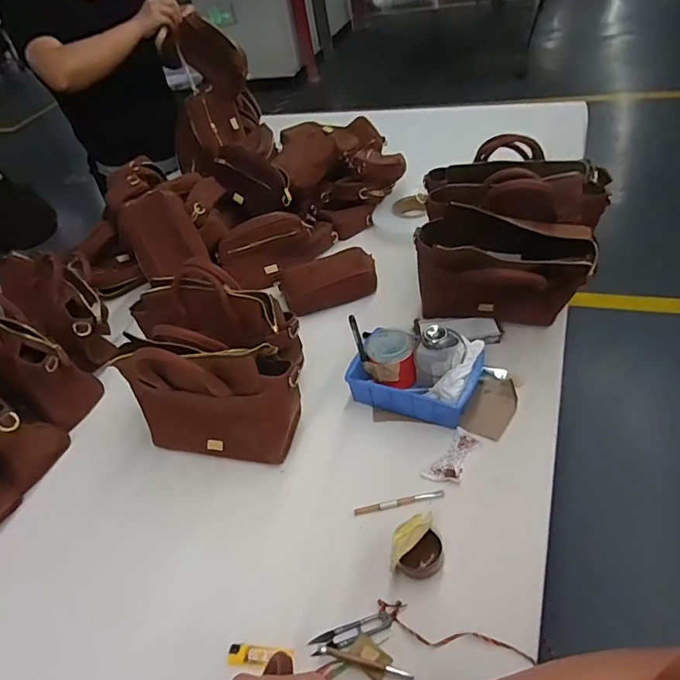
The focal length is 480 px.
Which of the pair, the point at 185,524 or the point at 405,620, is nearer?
the point at 405,620

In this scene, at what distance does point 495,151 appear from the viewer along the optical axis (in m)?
0.919

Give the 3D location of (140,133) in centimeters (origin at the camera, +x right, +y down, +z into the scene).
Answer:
(-66.0, -67.5, 166.3)

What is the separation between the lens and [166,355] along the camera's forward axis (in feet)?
2.076

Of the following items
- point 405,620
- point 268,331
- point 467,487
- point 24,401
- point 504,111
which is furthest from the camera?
point 504,111

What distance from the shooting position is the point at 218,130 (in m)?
1.455

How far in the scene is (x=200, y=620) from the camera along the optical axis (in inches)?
26.25

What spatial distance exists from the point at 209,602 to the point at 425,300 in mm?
627

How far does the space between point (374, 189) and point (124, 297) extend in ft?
2.154

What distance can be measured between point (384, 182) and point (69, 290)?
0.731m

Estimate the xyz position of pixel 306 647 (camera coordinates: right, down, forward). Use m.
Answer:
(-0.041, 0.378, 0.552)

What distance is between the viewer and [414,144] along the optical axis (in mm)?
1376

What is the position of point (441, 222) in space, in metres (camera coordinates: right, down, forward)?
(0.176, -0.200, 0.854)

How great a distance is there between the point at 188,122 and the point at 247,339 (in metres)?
0.952

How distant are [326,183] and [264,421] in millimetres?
735

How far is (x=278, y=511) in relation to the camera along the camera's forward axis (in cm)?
70.8

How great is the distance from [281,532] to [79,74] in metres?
1.282

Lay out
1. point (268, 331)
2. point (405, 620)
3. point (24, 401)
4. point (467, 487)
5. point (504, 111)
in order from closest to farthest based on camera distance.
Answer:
point (405, 620) → point (467, 487) → point (268, 331) → point (24, 401) → point (504, 111)

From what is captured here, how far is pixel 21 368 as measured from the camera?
790mm

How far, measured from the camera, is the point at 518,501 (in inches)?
25.55

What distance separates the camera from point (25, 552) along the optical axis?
2.346 feet

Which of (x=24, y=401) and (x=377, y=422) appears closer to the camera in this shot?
(x=377, y=422)

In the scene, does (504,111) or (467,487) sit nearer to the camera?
(467,487)
